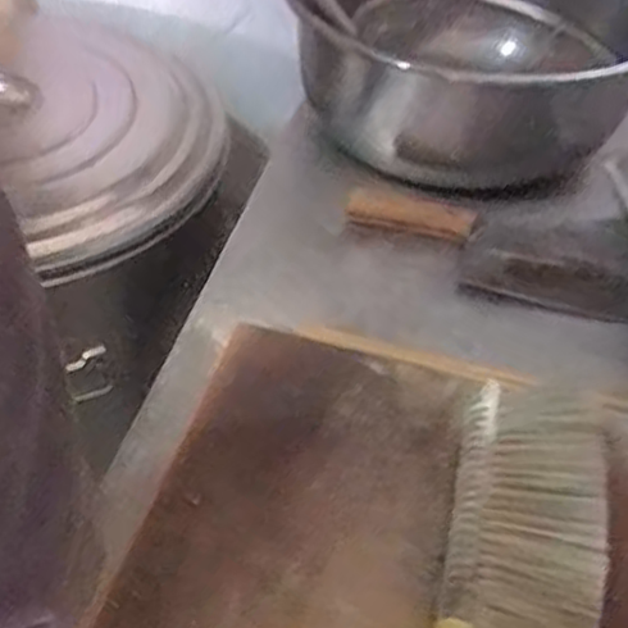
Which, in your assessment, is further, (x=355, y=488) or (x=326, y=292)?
(x=326, y=292)

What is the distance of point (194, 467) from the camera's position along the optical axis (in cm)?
54.8

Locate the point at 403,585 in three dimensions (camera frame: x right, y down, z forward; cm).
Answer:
(5.2, 15.9, 50.0)

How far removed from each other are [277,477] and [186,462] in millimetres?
60

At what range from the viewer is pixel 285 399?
1.998 feet

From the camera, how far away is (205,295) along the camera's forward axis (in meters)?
0.74

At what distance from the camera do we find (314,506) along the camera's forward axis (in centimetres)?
54.2

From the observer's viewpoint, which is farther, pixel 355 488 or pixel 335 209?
pixel 335 209

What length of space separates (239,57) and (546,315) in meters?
0.63

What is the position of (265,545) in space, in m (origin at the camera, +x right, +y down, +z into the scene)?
(-0.029, 0.140, 0.515)

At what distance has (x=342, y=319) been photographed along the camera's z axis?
737 mm

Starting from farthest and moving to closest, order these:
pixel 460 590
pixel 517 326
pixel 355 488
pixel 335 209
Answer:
pixel 335 209, pixel 517 326, pixel 355 488, pixel 460 590

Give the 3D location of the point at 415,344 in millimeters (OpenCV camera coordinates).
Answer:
(82, 26, 719)

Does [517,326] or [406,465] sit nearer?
[406,465]

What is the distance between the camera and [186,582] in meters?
0.49

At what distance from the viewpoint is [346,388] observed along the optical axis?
622 mm

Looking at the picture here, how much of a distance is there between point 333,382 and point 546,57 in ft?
1.82

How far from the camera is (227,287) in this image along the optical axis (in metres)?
0.75

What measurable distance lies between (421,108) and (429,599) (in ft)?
1.76

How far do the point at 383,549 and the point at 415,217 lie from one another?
368mm

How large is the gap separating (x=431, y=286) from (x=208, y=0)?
60.7cm

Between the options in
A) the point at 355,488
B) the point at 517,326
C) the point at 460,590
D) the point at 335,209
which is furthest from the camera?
the point at 335,209

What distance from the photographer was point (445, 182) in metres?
0.84
